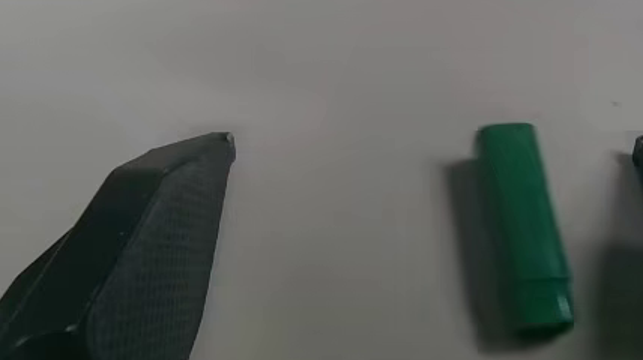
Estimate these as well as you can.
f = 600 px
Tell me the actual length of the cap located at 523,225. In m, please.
roughly 0.034 metres
